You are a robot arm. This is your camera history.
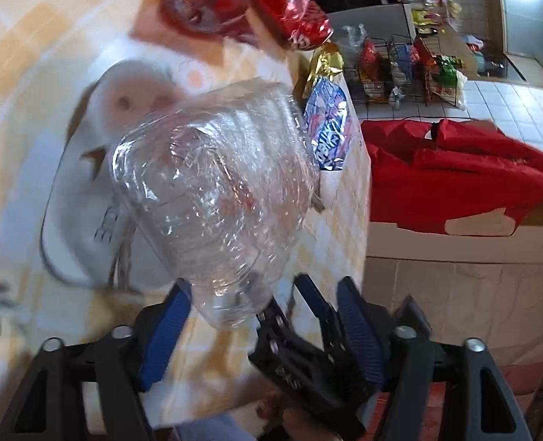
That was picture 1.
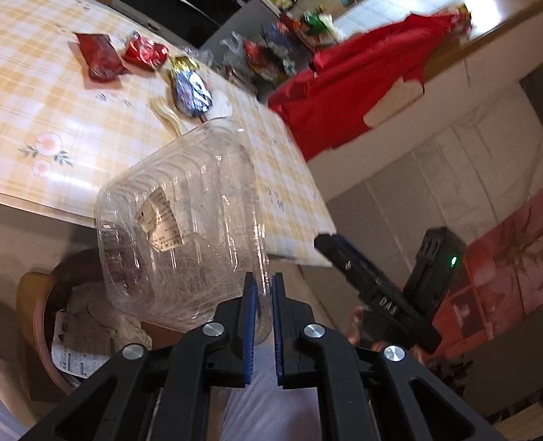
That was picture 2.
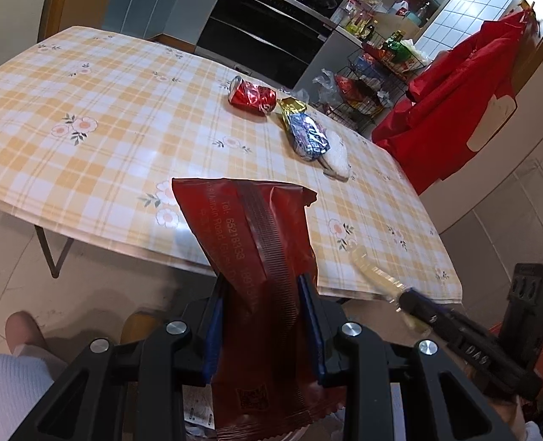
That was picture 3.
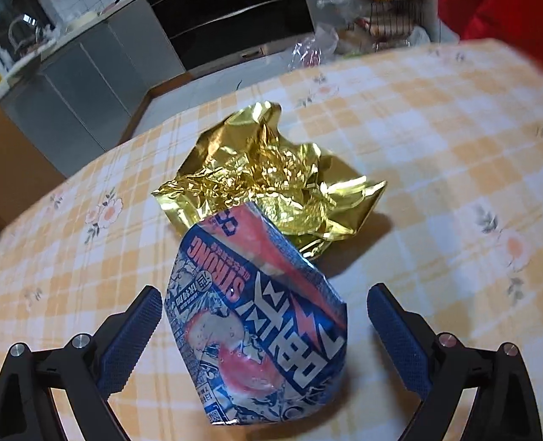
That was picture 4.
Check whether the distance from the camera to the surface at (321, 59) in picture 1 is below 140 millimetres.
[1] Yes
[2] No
2

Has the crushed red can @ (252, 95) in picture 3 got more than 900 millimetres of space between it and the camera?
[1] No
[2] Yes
1

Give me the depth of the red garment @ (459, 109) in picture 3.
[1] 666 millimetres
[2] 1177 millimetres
1

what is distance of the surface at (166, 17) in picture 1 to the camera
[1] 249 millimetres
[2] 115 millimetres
2

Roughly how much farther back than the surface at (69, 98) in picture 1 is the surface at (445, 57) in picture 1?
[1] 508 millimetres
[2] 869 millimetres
2

